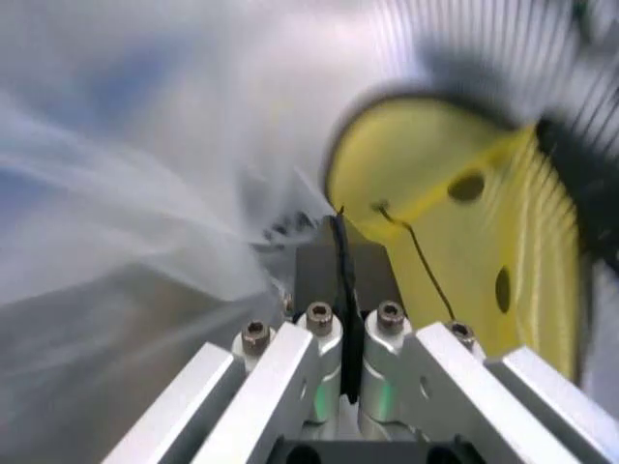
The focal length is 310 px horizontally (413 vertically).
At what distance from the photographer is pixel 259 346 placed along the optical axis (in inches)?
3.36
